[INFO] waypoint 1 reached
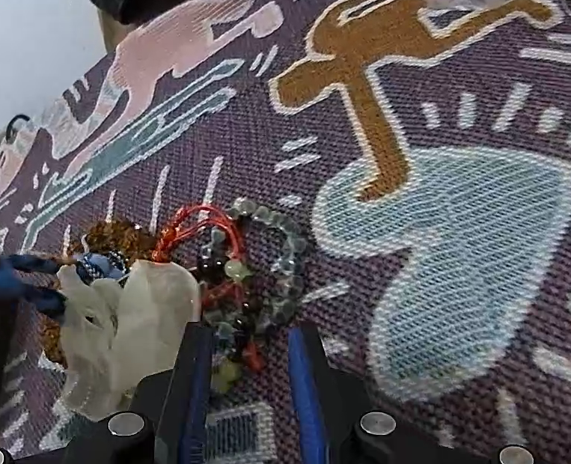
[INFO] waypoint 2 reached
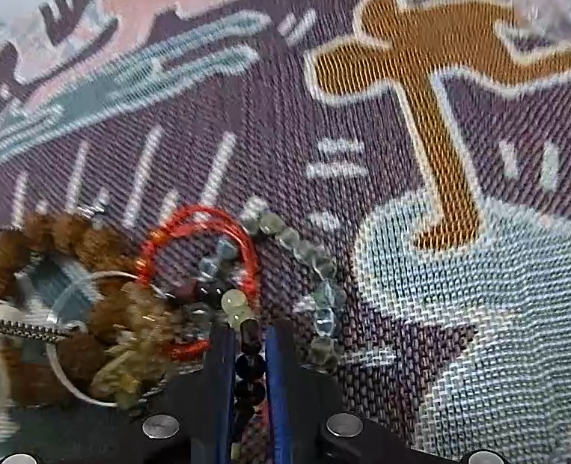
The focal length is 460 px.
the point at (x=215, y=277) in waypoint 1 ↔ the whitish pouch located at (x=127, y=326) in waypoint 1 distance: 1.8 in
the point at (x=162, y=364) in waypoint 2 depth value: 6.0 in
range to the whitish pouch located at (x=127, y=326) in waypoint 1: 6.7 in
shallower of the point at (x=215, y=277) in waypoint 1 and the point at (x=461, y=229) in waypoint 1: The point at (x=461, y=229) in waypoint 1
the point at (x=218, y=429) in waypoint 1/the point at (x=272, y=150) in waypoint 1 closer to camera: The point at (x=218, y=429) in waypoint 1
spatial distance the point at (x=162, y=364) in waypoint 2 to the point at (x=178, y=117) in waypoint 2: 5.4 in
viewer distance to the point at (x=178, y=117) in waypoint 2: 9.3 in
